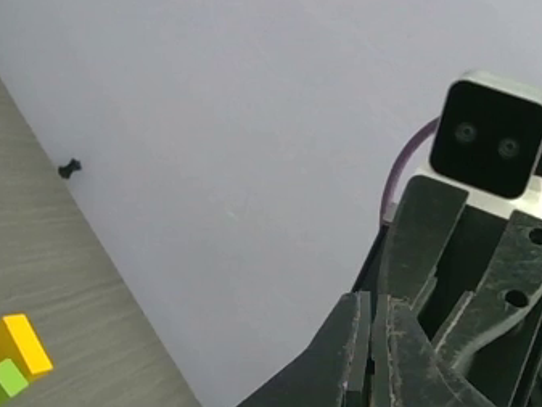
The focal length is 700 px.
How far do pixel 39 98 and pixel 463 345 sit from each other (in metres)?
0.774

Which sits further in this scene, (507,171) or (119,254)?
(119,254)

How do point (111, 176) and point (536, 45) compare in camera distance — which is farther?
point (111, 176)

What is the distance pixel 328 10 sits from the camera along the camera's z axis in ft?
2.571

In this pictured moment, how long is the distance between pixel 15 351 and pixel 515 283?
437mm

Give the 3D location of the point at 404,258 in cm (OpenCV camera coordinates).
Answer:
(4.4, 1.8, 22.3)

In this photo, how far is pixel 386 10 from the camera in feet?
2.516

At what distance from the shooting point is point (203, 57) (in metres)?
0.822

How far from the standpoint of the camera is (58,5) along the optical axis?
865mm

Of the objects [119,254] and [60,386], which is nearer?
[60,386]

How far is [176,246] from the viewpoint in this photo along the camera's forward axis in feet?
2.733

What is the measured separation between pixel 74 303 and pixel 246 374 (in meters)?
0.222

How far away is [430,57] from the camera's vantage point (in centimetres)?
75.5

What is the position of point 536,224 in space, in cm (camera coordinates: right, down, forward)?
(9.5, 0.7, 23.7)

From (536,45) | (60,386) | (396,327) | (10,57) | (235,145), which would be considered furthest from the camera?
(10,57)

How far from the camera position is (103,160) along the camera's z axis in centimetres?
85.4

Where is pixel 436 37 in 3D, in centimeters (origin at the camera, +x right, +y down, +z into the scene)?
(18.3, -18.3, 75.3)

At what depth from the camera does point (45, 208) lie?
752 millimetres

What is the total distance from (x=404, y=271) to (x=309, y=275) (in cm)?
57.8

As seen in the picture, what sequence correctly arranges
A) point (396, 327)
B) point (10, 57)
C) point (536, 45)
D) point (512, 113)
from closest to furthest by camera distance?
point (396, 327) → point (512, 113) → point (536, 45) → point (10, 57)

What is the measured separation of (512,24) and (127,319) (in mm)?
518

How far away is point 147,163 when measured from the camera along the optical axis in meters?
0.841

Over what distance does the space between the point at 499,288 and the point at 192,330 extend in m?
0.645
